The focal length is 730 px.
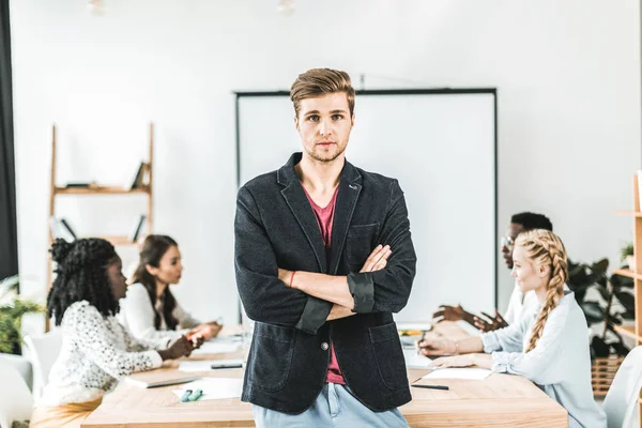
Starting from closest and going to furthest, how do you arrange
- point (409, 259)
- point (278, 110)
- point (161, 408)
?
point (409, 259) → point (161, 408) → point (278, 110)

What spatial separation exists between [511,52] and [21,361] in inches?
134

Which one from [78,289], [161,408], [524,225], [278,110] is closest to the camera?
[161,408]

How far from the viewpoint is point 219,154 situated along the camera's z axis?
15.5 ft

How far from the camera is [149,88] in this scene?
185 inches

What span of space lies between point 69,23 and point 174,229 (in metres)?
1.49

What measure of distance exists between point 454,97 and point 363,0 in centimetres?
88

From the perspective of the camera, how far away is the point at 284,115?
4484 mm

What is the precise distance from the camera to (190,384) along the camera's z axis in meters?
2.39

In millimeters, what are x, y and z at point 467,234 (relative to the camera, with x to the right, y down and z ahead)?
(902, 129, 4527)

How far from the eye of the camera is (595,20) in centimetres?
472

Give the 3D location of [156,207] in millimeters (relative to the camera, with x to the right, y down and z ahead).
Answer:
(-1068, -45, 4766)

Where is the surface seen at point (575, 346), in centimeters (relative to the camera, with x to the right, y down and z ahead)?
(82, 43, 237)

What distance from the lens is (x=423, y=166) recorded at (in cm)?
452

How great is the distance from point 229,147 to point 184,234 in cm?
64

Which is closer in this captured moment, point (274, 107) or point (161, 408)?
point (161, 408)

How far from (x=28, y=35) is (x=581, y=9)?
11.7 ft

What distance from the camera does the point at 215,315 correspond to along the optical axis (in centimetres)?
475

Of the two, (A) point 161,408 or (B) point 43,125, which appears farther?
(B) point 43,125

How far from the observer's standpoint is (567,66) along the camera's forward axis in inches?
186

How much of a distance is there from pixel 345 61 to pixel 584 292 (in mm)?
2048

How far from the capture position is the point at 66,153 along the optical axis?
4727mm

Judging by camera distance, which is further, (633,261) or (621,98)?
(621,98)
